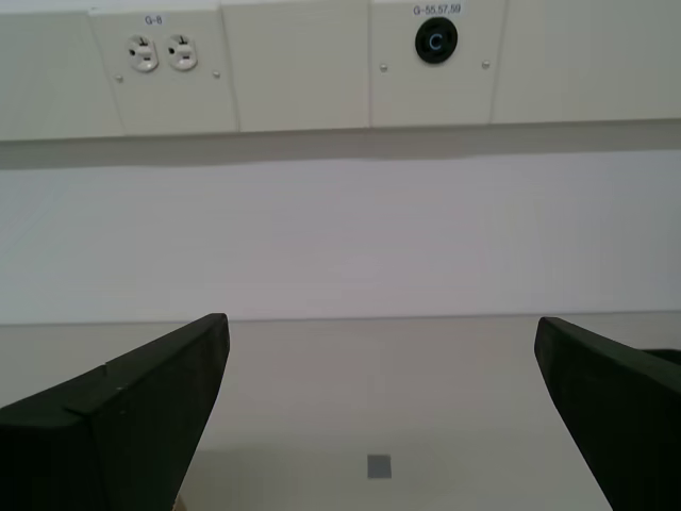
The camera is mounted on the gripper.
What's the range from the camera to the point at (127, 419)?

The distance from the camera to the point at (127, 419) is 6.5 cm.

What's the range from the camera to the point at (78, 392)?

The distance from the camera to the point at (78, 392) is 6.3 cm.

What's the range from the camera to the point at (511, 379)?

The distance from the camera to the point at (511, 379) is 49.7 cm.

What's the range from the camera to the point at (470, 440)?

The distance from the camera to the point at (470, 440) is 45.1 cm.

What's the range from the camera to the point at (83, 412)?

The distance from the camera to the point at (83, 412) is 5.7 cm.

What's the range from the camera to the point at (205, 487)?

The distance from the camera to the point at (205, 487) is 41.7 cm.

